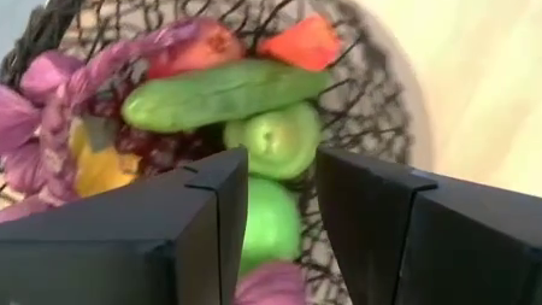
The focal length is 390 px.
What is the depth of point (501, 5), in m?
0.354
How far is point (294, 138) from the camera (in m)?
0.284
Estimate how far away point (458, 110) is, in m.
0.351
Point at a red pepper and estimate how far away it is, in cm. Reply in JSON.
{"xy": [301, 42], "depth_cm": 25.9}
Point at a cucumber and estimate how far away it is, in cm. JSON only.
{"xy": [216, 94], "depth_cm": 26.1}
